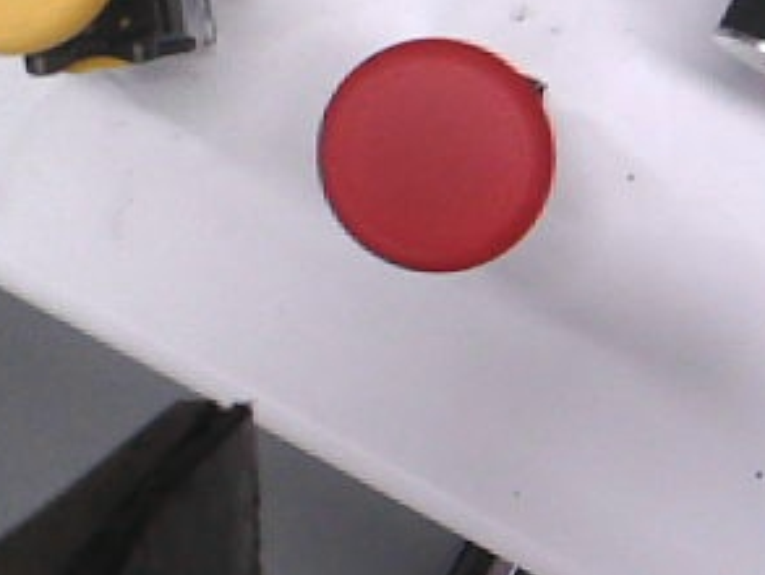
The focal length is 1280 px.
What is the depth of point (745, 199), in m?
0.282
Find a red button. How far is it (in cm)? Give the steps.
Location: (439, 155)
Edge pixels: (317, 155), (554, 155)
Span in pixels = 554 - 317 = 237 px
True span ≈ 3.8 cm
Depth = focal length × true span / span in pixels = 1280 × 3.8 / 237 = 20.5 cm
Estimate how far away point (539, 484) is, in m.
0.283
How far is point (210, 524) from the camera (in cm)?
10.2
